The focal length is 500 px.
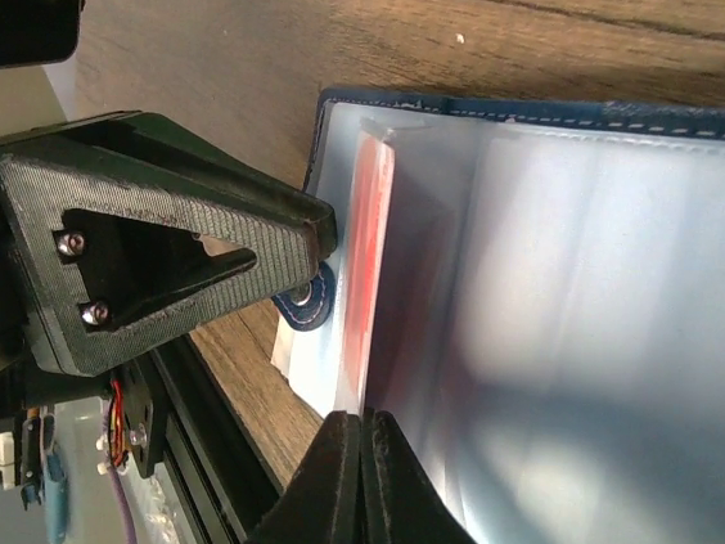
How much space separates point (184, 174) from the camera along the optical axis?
0.15 m

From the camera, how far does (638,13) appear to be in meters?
0.09

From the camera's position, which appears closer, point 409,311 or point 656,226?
point 656,226

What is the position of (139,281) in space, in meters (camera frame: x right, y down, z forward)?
(-0.073, 0.003, 0.162)

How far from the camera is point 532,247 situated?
0.10m

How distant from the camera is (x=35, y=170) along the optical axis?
0.381 feet

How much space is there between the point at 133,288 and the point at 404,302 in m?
0.08

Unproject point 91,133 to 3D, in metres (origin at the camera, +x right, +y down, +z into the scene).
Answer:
(-0.079, -0.040, 0.142)

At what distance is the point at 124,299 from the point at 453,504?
10.7cm

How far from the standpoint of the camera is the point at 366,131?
0.14 meters

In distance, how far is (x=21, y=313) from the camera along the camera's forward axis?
0.14 metres

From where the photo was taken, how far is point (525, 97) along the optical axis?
0.10 metres

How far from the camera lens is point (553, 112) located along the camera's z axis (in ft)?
0.32

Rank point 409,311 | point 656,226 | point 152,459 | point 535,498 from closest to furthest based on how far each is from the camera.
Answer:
point 656,226
point 535,498
point 409,311
point 152,459

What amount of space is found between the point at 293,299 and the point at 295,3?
4.02 inches

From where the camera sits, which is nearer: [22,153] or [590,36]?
[590,36]

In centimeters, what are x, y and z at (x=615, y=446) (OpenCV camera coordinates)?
(4.7, 3.3, 9.5)

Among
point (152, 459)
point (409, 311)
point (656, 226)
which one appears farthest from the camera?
point (152, 459)

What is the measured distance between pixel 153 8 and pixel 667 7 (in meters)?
0.29

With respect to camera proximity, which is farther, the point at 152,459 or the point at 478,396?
the point at 152,459

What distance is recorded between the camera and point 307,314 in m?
0.15

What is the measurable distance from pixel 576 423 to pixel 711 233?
44 millimetres

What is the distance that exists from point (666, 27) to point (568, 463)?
8.3cm
